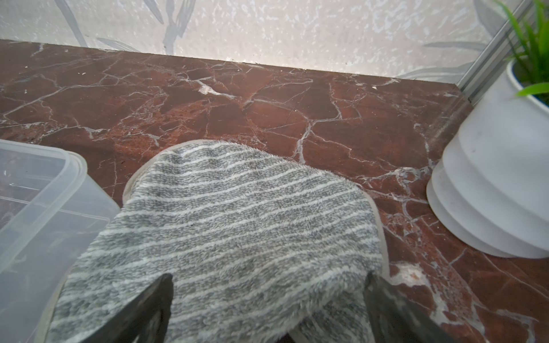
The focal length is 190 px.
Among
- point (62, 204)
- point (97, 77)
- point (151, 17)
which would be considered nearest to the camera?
point (62, 204)

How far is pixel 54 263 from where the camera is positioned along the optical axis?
0.129 meters

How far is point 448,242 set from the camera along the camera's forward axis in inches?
7.20

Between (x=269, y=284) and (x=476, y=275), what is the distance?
0.183m

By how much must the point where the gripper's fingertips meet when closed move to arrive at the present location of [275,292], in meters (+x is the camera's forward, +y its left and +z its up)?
(0.033, -0.004, -0.024)

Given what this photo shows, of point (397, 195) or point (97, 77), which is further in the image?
point (97, 77)

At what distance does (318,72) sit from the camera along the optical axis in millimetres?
365

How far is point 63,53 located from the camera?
386 millimetres

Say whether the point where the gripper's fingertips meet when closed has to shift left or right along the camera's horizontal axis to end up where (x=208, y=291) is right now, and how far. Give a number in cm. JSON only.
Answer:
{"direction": "left", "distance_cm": 4.2}

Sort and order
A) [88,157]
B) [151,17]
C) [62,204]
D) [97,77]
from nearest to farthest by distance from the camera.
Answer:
[62,204] < [88,157] < [97,77] < [151,17]

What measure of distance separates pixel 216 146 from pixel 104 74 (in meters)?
0.301

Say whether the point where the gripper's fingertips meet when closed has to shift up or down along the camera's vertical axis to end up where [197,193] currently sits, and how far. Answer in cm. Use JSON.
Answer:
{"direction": "up", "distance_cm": 3.2}

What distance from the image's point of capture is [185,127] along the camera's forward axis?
0.268 metres

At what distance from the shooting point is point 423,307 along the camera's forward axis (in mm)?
152

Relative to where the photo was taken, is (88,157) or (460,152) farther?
(88,157)

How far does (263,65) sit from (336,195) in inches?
11.73

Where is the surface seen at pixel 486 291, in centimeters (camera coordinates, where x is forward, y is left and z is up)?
(15.9, -18.1, -9.2)

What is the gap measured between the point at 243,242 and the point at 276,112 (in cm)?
19.5

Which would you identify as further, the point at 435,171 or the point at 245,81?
the point at 245,81

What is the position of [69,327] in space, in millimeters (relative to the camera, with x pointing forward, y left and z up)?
(115, 119, -87)

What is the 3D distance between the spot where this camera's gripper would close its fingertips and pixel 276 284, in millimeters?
41

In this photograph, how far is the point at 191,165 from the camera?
0.200 m

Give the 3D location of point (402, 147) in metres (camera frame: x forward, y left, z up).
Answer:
(0.256, -0.178, 0.031)

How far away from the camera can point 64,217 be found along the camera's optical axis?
0.420ft

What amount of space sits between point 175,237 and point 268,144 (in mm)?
148

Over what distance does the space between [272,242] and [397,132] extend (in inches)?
9.38

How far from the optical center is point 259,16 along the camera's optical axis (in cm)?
35.6
